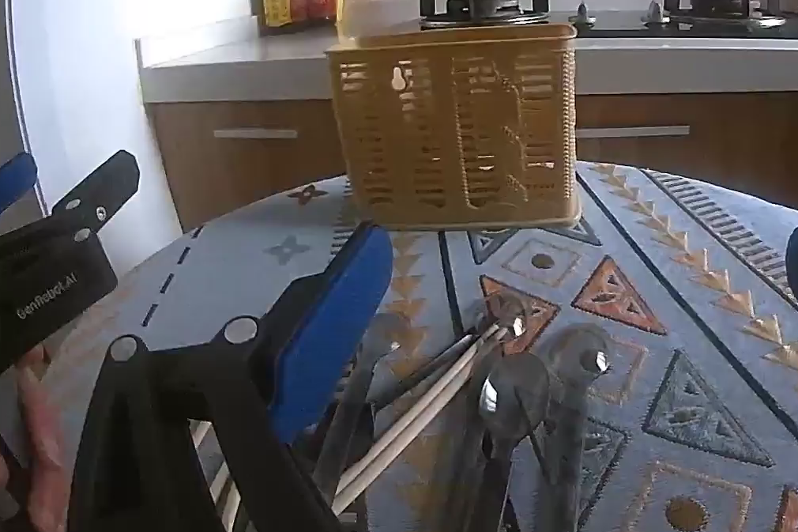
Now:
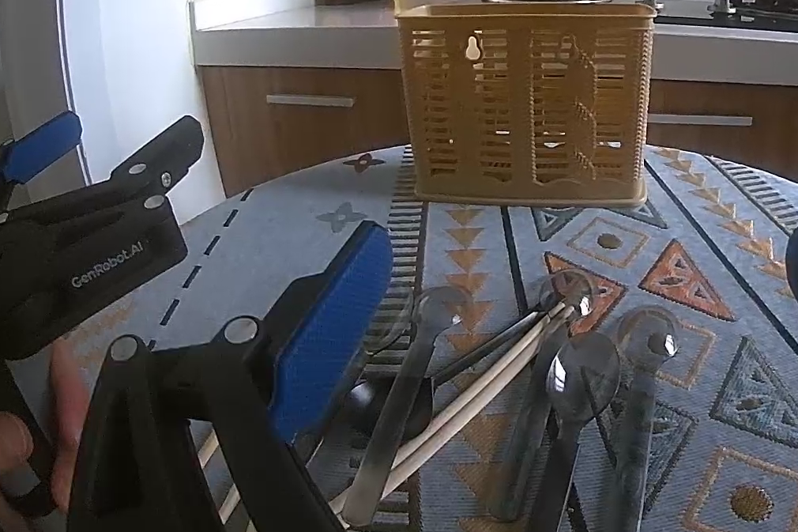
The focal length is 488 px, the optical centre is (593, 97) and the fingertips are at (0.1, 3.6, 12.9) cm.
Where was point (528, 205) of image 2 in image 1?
[464, 229]
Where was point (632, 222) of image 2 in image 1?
[566, 241]
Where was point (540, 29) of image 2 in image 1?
[463, 56]
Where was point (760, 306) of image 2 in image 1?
[694, 318]
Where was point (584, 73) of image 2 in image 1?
[507, 97]
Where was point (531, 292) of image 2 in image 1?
[466, 315]
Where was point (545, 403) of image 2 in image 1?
[480, 424]
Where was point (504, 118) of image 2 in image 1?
[435, 145]
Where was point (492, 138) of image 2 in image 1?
[425, 165]
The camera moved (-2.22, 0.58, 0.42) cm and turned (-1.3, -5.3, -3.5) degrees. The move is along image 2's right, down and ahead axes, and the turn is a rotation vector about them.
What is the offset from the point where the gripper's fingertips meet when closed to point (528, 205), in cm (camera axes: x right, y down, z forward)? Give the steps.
Match in image 1: (464, 229)
Lens distortion: too large to triangulate
Estimated depth: about 36.4 cm
Right of the camera: about -5.0 cm
Down from the camera: about 8.2 cm
From the fingertips = (right, down, depth) - fingertips = (-5.0, 8.2, 36.4) - (0.1, 3.6, 12.9) = (-5.1, 4.6, 23.5) cm
Between the fingers? no
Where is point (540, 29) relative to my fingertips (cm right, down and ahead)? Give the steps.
Match in image 1: (463, 56)
Lens distortion: too large to triangulate
Estimated depth: about 32.4 cm
Right of the camera = (x - centre x) * depth / focal length = (540 - 593) * 32.4 / 488 = -3.5 cm
Down from the camera = (y - centre y) * depth / focal length = (29 - 97) * 32.4 / 488 = -4.5 cm
From the fingertips = (right, down, depth) - fingertips = (-3.5, -4.5, 32.4) - (0.1, 3.6, 12.9) = (-3.6, -8.1, 19.5) cm
Between the fingers? no
